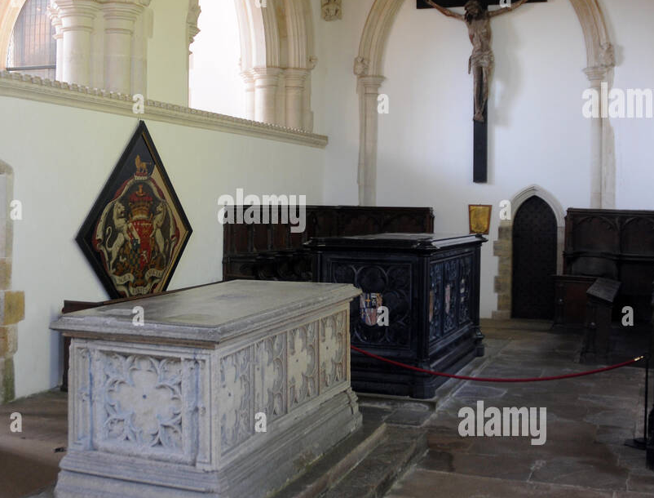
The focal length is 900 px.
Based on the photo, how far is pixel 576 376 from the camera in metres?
7.63

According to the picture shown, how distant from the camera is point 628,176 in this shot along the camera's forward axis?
11.8 meters

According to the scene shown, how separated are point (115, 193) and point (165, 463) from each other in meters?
4.54

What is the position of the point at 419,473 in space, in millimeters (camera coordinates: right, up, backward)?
(492, -1199, -4888)

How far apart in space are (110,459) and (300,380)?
1.09 metres

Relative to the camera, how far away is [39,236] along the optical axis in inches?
267

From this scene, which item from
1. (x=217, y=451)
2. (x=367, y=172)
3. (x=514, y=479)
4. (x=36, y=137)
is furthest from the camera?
(x=367, y=172)

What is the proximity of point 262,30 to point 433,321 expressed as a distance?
630 cm

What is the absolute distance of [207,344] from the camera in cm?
339

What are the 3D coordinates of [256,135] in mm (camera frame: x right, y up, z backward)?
(-837, 1338, -10671)

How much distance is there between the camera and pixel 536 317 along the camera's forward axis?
12.2 metres

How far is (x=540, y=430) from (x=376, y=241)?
6.35 feet

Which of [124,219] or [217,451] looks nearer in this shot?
[217,451]

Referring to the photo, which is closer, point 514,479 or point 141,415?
point 141,415

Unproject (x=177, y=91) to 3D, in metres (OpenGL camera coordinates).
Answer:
(-1.50, 1.58, -8.96)

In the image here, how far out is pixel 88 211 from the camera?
24.1ft

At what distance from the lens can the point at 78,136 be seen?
7198 millimetres

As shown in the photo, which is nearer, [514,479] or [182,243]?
[514,479]

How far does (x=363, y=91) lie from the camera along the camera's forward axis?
12946mm

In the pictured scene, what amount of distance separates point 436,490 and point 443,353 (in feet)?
9.10

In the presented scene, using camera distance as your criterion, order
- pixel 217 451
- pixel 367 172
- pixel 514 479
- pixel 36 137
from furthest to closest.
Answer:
pixel 367 172 → pixel 36 137 → pixel 514 479 → pixel 217 451

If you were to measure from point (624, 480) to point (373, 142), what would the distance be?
8.62 meters

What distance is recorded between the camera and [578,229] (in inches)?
451
